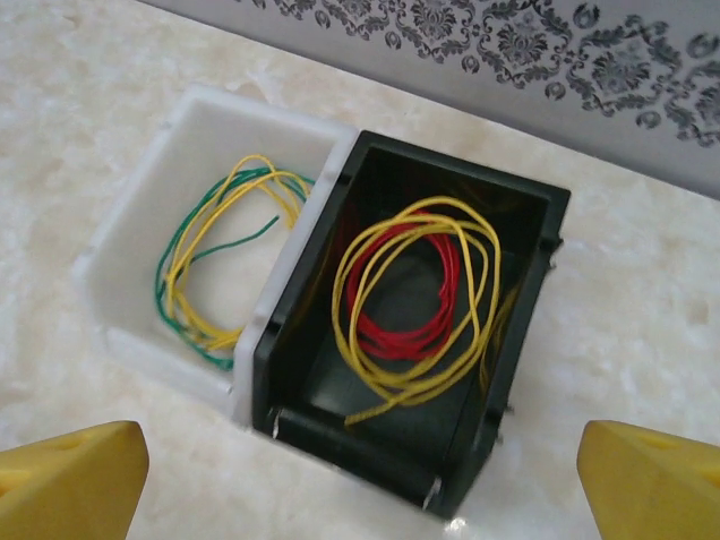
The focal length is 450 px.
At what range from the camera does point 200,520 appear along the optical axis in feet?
0.890

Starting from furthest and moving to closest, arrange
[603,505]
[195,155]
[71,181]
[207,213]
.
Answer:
[71,181]
[207,213]
[195,155]
[603,505]

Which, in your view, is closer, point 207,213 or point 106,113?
point 207,213

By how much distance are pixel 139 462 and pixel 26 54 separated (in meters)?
0.500

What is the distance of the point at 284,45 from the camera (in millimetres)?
389

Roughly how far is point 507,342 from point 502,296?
67mm

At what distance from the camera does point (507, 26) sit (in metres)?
0.271

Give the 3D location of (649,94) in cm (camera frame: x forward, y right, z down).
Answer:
(26.5, 17.3, -10.5)

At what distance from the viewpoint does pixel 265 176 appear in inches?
12.57

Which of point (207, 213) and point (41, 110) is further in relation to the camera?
point (41, 110)

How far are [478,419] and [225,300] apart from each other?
7.36 inches

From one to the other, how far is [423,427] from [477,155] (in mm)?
198

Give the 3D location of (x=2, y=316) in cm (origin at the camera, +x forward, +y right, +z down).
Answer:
(33.6, -27.2, 3.5)

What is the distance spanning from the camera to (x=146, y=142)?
0.375m

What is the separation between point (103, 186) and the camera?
0.365m

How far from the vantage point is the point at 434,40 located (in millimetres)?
307

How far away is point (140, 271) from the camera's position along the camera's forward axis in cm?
28.6

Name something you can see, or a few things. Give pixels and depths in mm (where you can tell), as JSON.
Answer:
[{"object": "red wire coil", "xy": [434, 333]}, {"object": "white open-top plastic bin", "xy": [134, 242], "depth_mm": 272}, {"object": "green wire", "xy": [241, 239]}]
